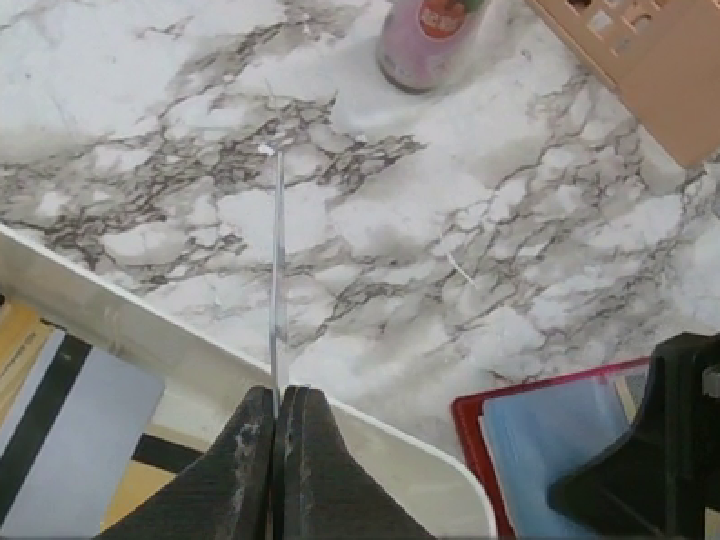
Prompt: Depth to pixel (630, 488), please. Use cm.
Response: In this image, the depth of pixel (630, 488) is roughly 32.6 cm.

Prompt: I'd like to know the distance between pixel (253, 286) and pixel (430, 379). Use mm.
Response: A string stretched from pixel (253, 286) to pixel (430, 379) would measure 98 mm.

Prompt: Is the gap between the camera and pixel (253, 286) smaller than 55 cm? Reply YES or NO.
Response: YES

